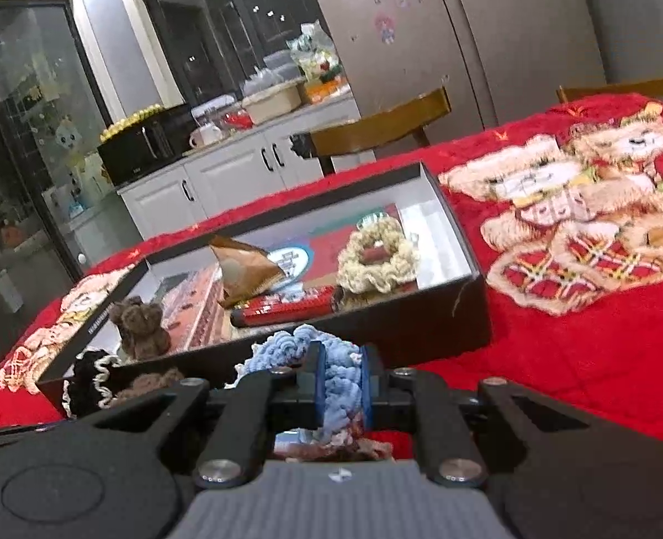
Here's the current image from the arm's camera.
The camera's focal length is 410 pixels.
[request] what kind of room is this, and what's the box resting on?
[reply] it looks like a kitchen or dining area, and the box is on a table covered with a red patterned cloth.
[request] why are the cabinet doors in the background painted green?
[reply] they're not green, they're white.
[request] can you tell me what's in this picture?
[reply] a dark gripper is in front of an open box holding a cream scrunchie, a red tube-like item and other small things, with a blue fluffy item near the jaws and cabinets and a fridge behind.
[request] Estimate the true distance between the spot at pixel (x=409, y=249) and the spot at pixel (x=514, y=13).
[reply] around 51.1 inches
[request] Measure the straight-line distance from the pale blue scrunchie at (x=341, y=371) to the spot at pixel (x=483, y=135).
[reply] around 18.3 inches
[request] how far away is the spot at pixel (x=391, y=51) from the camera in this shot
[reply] around 48.1 inches
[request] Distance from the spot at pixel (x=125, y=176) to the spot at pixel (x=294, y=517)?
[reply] around 89.7 inches
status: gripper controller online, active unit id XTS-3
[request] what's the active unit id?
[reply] the active unit id is XTS-3.
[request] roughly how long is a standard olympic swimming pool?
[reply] 50 metres
